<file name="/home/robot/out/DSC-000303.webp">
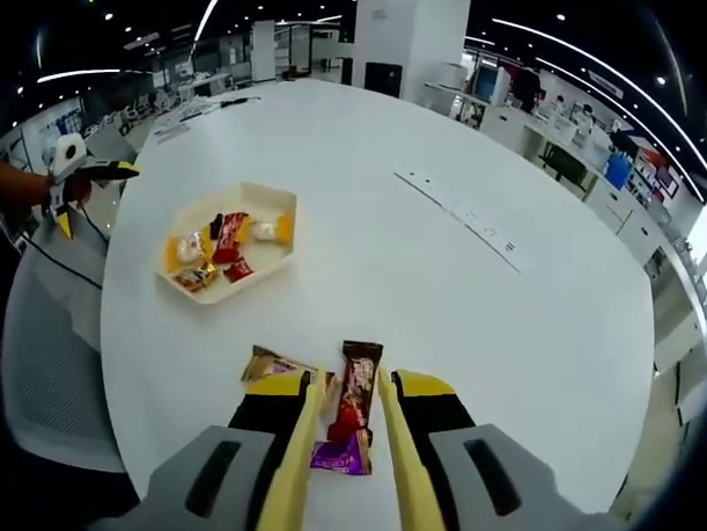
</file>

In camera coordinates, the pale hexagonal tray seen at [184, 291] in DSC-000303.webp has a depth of 21.6 centimeters.
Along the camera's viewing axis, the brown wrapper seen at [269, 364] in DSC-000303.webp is 19.7 centimeters out.
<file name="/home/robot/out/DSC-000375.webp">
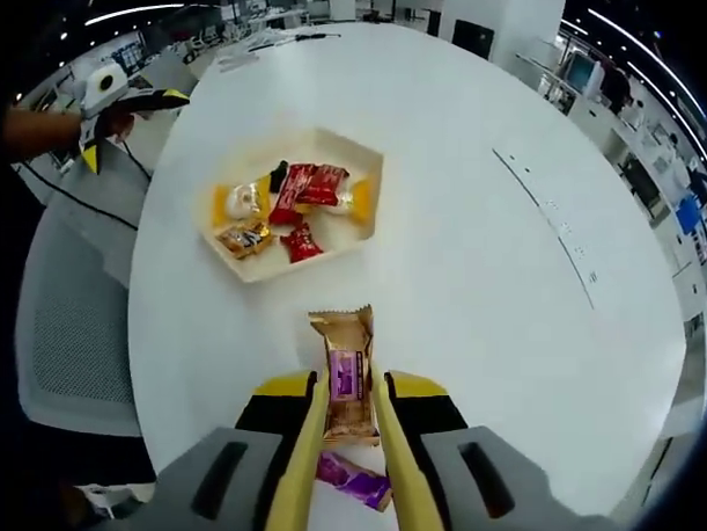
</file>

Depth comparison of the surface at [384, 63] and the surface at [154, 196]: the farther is the surface at [384, 63].
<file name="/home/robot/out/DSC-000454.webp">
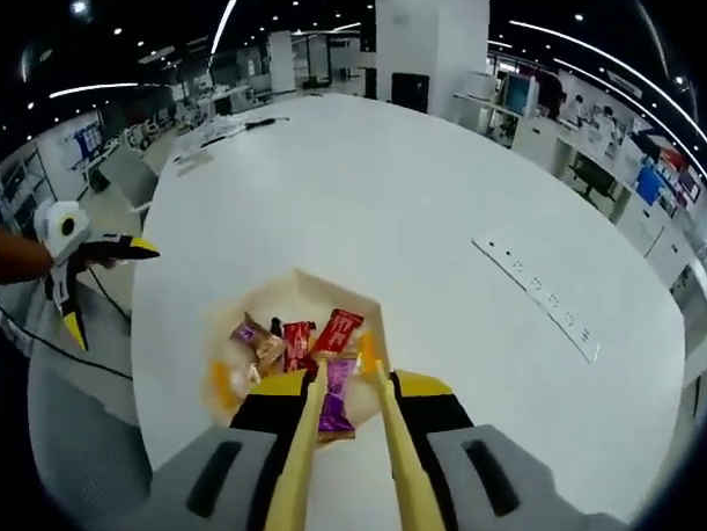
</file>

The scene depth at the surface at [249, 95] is 425.0 centimeters.
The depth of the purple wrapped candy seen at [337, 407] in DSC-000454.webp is 18.2 centimeters.
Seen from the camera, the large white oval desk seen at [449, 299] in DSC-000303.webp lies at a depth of 27.2 centimeters.
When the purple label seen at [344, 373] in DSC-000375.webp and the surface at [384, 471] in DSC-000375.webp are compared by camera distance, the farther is the surface at [384, 471] in DSC-000375.webp.
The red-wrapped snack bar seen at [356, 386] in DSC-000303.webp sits 19.3 centimeters from the camera.
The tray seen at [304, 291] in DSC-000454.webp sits 30.4 centimeters from the camera.
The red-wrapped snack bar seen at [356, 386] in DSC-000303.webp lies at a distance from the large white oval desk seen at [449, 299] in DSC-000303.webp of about 15.0 centimeters.
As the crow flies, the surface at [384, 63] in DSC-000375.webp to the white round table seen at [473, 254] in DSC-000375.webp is 62.5 centimeters.
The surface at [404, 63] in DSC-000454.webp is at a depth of 208.4 centimeters.
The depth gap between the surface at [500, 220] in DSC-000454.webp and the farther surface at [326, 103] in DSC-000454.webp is 78.8 centimeters.
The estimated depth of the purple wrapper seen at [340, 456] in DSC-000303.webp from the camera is 14.9 centimeters.
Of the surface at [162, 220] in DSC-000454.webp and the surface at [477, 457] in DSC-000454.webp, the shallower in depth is the surface at [477, 457] in DSC-000454.webp.
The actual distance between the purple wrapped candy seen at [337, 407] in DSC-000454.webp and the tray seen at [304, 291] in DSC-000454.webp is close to 15.7 centimeters.
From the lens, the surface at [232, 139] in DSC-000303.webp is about 56.7 centimeters away.
